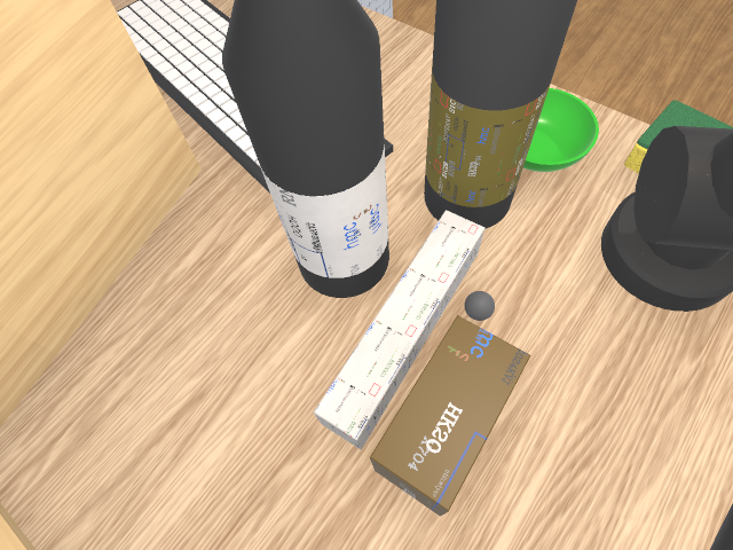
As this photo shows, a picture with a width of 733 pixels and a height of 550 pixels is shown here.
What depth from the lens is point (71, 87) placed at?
0.367 meters

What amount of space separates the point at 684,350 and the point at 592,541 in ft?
0.578

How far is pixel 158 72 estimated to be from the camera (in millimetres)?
601

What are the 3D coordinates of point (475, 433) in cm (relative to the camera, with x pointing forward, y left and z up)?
(32.4, -7.1, -10.3)

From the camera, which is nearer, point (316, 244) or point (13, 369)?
point (316, 244)

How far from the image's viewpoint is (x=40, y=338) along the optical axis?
42.4 cm

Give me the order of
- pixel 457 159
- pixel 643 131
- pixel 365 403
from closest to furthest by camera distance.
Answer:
1. pixel 365 403
2. pixel 457 159
3. pixel 643 131

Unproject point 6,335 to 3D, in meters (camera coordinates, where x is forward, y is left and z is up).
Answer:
(0.393, 0.285, -0.048)

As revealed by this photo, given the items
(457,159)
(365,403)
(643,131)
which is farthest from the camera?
(643,131)

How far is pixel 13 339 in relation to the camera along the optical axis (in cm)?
40.0

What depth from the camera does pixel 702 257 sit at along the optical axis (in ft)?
1.294

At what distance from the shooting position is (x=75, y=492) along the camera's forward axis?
0.394 m

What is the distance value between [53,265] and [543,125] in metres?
0.491

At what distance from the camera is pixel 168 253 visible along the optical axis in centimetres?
49.4

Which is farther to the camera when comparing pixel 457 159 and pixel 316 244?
pixel 457 159

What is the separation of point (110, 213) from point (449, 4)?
33.3 centimetres

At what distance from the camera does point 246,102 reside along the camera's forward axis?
0.267m

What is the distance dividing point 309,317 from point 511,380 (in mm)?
191

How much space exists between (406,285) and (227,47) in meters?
0.223

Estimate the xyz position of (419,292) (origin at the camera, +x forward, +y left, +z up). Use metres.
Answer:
(0.406, -0.044, -0.015)

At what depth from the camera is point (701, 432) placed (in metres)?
0.386

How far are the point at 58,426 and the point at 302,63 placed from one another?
14.58 inches
